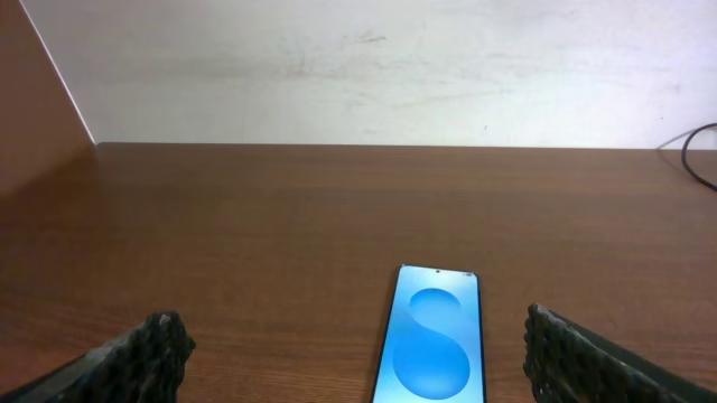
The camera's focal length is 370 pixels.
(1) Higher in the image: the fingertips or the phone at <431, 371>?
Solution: The fingertips are higher in the image.
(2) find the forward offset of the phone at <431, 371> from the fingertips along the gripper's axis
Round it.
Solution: Approximately 0.11 metres.
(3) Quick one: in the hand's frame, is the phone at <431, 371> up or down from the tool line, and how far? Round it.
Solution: It's 0.15 metres down.
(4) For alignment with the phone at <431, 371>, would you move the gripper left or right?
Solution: Going by the photo, right.
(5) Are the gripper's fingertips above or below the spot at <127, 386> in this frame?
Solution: In the frame, the gripper's fingertips are above the spot at <127, 386>.
